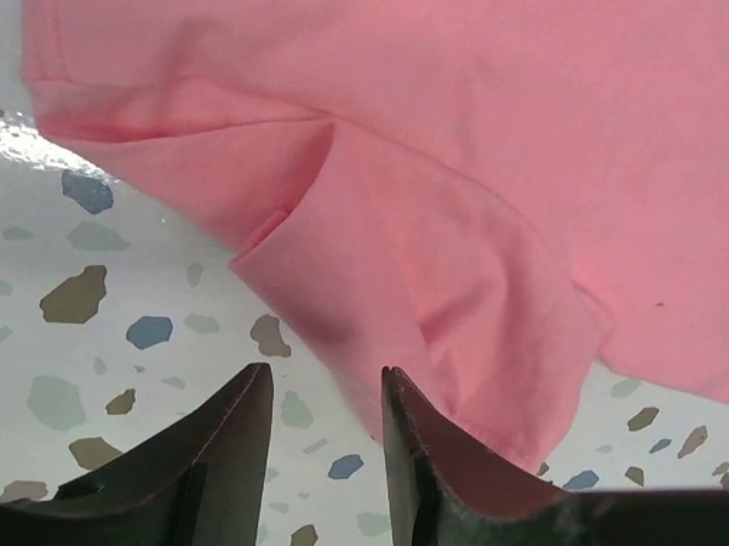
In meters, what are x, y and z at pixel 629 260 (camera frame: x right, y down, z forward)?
(0.103, -0.005, 0.216)

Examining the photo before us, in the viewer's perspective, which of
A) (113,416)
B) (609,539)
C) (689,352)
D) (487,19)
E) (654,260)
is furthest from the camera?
(689,352)

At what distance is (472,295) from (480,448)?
4.76 inches

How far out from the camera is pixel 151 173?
16.2cm

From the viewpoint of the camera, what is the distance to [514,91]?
17.8cm

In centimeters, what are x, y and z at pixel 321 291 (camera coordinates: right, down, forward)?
(-1.4, 0.6, 18.1)

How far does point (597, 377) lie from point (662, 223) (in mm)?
71

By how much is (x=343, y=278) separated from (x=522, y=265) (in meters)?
0.070

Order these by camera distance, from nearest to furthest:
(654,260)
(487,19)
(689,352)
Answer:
(487,19) < (654,260) < (689,352)

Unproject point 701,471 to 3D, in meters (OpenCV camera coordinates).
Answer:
(0.174, 0.103, 0.286)

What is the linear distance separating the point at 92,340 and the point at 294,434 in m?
0.084

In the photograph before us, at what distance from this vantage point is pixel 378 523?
0.824 ft

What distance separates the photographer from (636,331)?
23.3 centimetres

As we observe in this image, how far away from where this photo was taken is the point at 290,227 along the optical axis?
16.9 centimetres

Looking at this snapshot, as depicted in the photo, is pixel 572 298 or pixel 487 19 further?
pixel 572 298

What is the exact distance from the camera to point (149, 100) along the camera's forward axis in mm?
156

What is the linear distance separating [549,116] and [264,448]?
0.136m

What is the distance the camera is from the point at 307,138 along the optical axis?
169 millimetres

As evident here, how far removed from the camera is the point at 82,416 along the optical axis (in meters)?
0.195

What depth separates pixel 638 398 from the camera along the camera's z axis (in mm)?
252

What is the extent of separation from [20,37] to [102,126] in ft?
0.092

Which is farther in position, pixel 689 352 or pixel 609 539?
pixel 689 352
